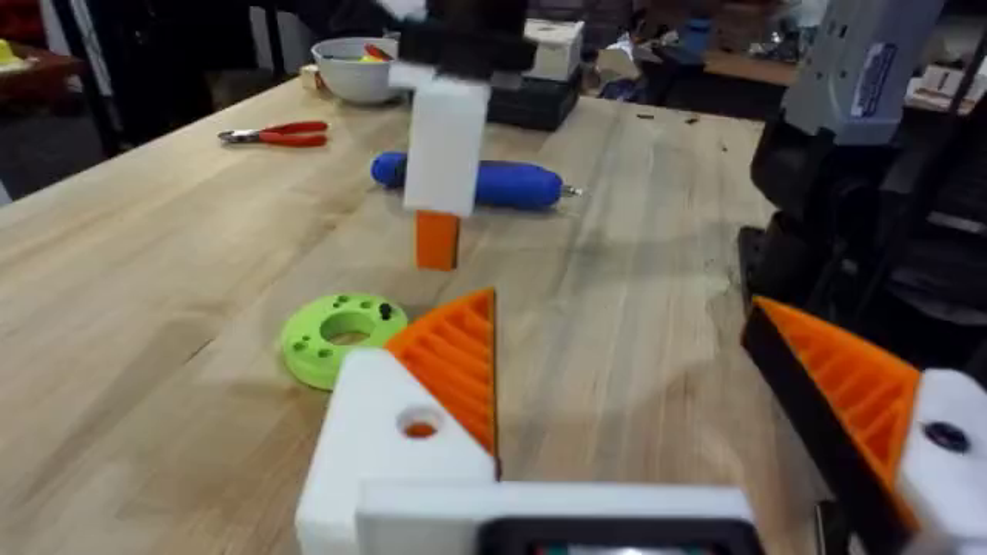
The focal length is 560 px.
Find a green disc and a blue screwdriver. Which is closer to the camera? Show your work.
Green disc: at (350, 321), depth ≈ 41.6 cm
Blue screwdriver: at (518, 185), depth ≈ 57.7 cm
Compare the depths: 41.6 < 57.7
Closer: green disc
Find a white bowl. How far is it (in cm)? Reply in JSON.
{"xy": [355, 77], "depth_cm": 79.7}
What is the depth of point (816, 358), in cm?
16.7
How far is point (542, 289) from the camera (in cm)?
48.5
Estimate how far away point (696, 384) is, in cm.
40.0
